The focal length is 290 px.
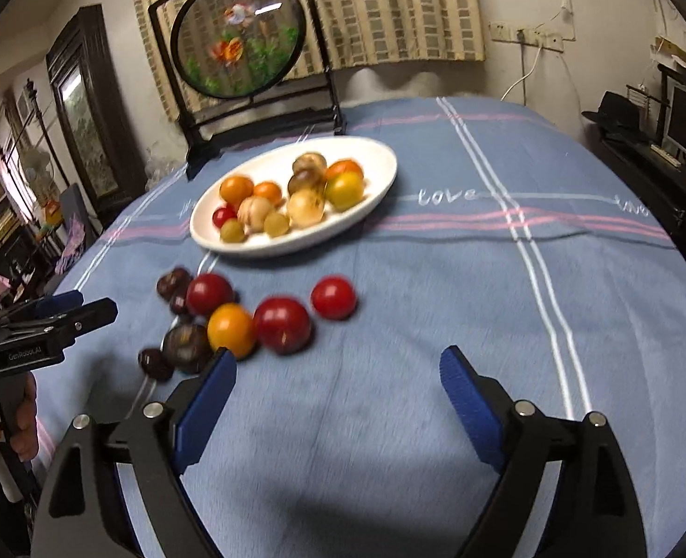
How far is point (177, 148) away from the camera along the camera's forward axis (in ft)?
4.176

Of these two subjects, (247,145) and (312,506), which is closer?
(312,506)

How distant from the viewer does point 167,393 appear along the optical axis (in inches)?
7.12

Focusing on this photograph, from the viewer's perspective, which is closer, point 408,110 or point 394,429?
point 394,429

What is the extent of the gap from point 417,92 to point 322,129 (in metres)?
0.663

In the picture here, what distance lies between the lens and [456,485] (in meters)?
0.108

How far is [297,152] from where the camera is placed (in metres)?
0.402

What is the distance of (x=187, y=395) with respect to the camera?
0.248 ft

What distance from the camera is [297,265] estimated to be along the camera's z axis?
10.03 inches

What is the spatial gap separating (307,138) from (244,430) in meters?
0.539

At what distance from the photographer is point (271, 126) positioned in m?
0.530

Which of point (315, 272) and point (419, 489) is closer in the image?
point (419, 489)

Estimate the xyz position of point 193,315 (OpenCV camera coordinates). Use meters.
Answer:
(-0.134, 0.033, 0.231)

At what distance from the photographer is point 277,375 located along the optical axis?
0.179 meters

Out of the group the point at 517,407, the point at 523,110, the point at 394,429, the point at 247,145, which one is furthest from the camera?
the point at 247,145

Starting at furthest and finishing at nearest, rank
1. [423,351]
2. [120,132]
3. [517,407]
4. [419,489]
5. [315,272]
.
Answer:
[120,132], [315,272], [423,351], [419,489], [517,407]

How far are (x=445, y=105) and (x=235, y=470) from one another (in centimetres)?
66.9

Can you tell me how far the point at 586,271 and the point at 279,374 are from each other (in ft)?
0.821

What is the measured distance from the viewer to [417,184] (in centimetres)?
30.8

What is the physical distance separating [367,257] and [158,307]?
219 millimetres

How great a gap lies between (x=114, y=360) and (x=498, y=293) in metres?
0.350

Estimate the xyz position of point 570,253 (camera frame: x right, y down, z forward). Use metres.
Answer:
(0.194, -0.021, 0.187)

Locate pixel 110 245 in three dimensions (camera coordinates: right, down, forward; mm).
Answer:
(-421, -57, 389)
